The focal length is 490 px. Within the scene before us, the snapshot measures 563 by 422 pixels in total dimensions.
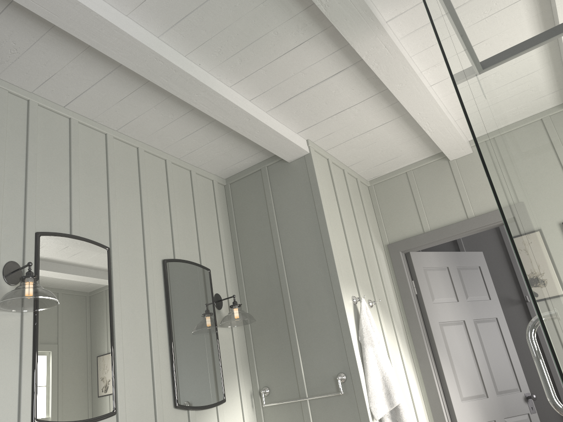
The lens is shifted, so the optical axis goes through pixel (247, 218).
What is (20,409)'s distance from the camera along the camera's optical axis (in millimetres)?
1935

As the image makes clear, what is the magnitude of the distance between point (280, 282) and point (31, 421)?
1.73 metres

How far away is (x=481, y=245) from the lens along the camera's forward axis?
186 inches

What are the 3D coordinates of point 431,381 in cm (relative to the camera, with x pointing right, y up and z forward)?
(132, -117, 348)

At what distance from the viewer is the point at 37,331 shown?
2.09 meters

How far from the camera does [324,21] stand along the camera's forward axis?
233 centimetres

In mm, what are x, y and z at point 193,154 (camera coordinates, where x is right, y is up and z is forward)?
(-365, 439, 3308)

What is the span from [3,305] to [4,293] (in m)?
0.08

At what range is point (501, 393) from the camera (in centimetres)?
364

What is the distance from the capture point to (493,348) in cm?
379

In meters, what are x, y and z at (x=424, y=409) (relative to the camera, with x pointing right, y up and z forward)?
(1.26, -1.36, 3.46)

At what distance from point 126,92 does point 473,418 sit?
318 cm

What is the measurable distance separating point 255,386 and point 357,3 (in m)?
2.32

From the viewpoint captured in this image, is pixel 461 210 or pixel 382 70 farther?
pixel 461 210

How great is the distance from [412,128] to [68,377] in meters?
2.68

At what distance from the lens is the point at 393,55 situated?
97.9 inches

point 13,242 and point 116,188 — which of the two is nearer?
point 13,242

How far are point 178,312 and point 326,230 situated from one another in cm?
107

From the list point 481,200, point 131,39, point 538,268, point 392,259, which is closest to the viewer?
point 538,268

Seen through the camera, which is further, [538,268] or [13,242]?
[13,242]

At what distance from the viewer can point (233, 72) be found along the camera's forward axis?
8.46ft

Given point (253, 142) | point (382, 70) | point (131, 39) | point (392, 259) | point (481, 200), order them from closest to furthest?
point (131, 39) < point (382, 70) < point (253, 142) < point (481, 200) < point (392, 259)

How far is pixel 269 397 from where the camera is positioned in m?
3.10
